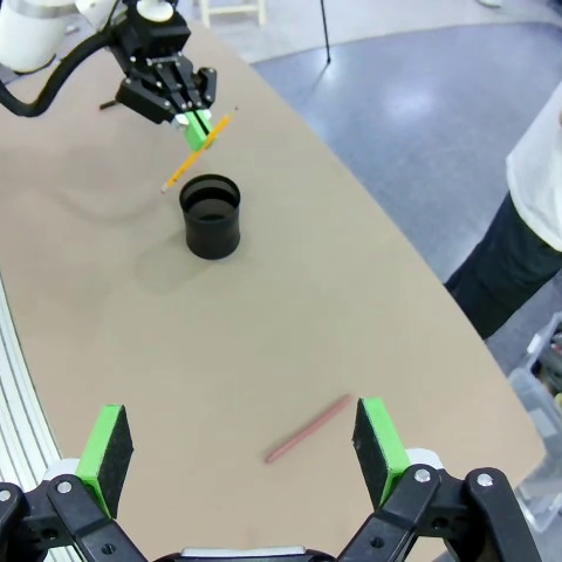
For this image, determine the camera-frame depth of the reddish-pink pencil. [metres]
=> 0.534
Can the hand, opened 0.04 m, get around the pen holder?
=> nope
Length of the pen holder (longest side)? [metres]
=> 0.121
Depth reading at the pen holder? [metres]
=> 0.613
